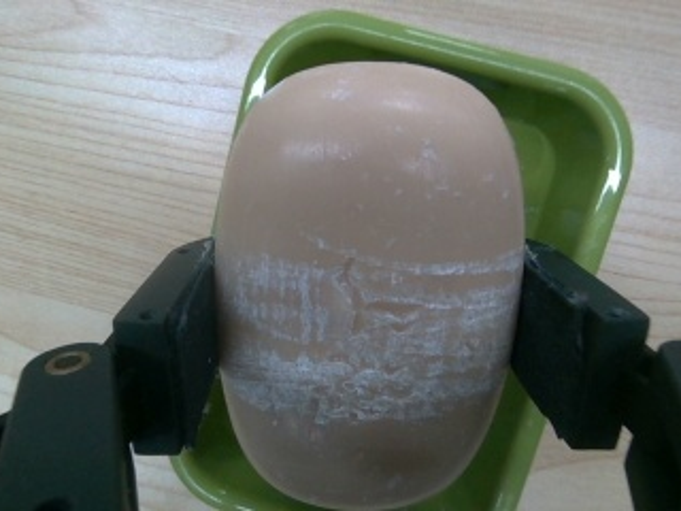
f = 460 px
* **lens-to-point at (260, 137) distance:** 6.8 centimeters
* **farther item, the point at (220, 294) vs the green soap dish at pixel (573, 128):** The green soap dish at pixel (573, 128)
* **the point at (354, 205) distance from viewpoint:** 6.4 centimeters
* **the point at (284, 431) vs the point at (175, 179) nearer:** The point at (284, 431)
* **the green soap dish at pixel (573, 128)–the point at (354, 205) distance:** 7.7 centimeters
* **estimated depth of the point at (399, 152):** 6.3 centimeters
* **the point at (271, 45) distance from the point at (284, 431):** 8.4 centimeters
